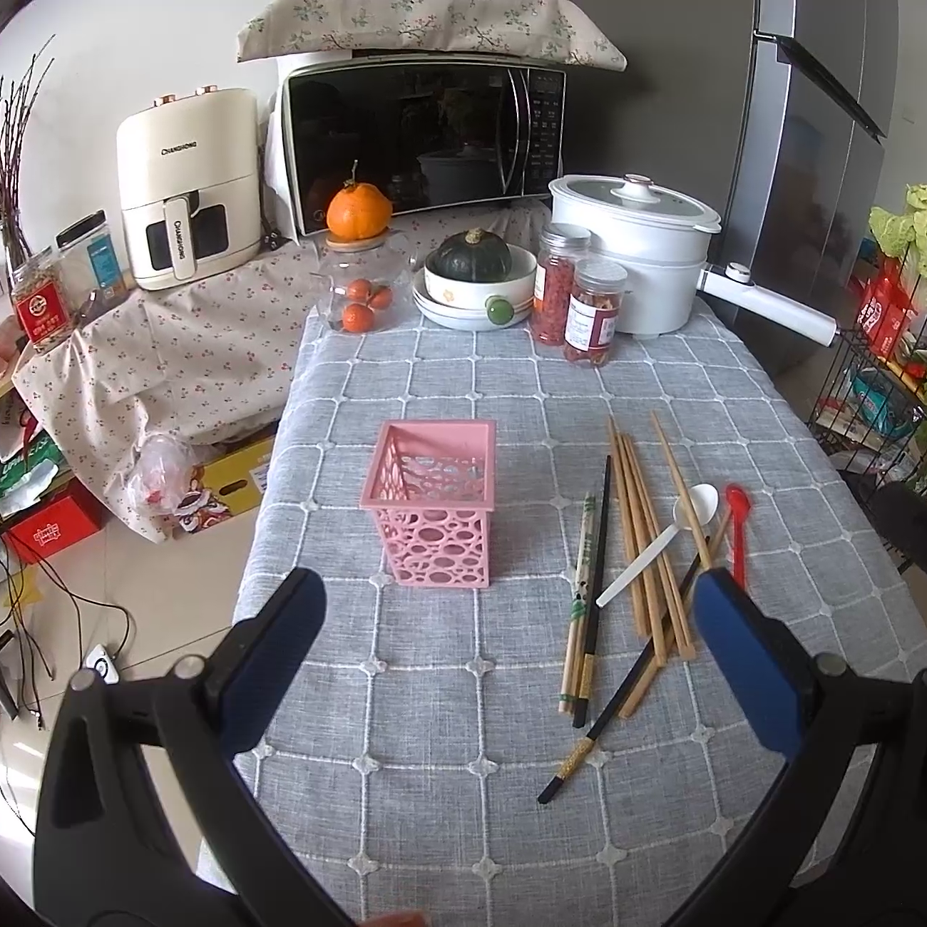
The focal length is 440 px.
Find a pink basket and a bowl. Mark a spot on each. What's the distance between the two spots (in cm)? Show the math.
Pink basket: pixel (429, 487), depth ≈ 32.7 cm
Bowl: pixel (457, 294), depth ≈ 50.5 cm
Offset across the image ≈ 21.5 cm
Depth offset = 50.5 − 32.7 = 17.8 cm
Total distance = √(offset across the image² + depth offset²) = √(21.5² + 17.8²) = 27.9 cm
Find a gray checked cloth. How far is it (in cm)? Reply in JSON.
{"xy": [413, 741], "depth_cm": 22.4}
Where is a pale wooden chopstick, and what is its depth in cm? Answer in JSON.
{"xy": [683, 487], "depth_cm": 36.3}
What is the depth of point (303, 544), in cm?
32.4
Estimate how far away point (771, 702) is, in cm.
6.4
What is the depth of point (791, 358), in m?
1.049
